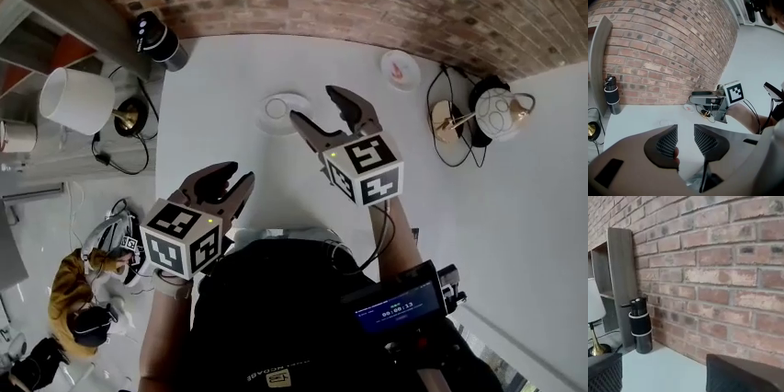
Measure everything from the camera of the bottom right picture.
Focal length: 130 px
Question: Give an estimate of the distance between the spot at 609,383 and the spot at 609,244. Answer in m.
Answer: 0.588 m.

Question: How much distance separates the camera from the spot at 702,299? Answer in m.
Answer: 0.441 m.

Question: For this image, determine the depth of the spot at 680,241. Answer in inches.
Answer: 17.4 in.

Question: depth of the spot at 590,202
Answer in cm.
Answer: 88.7 cm.

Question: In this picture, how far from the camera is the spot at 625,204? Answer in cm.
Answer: 57.6 cm.

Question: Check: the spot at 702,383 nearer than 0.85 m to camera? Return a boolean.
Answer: True

